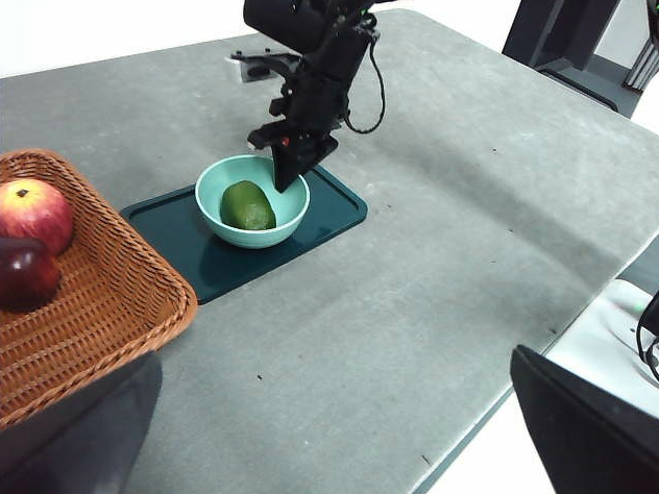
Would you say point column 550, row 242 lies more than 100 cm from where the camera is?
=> Nope.
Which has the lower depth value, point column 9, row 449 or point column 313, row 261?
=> Point column 9, row 449.
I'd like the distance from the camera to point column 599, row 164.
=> 78.5 cm.
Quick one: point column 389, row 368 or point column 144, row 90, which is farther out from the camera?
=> Point column 144, row 90.
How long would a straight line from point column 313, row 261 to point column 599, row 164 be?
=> 55.1 cm.
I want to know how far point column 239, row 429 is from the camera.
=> 39.2 cm.
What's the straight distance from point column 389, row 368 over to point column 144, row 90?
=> 58.3 cm.
